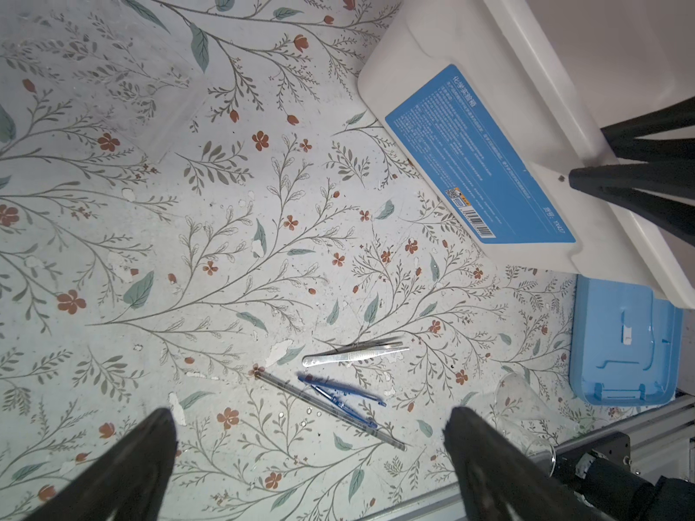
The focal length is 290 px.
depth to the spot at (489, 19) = 7.0 in
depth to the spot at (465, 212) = 13.8 in
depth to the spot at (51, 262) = 8.2 in
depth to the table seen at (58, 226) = 8.2 in
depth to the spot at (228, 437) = 10.5 in
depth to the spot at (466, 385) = 15.2 in
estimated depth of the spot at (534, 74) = 7.1 in
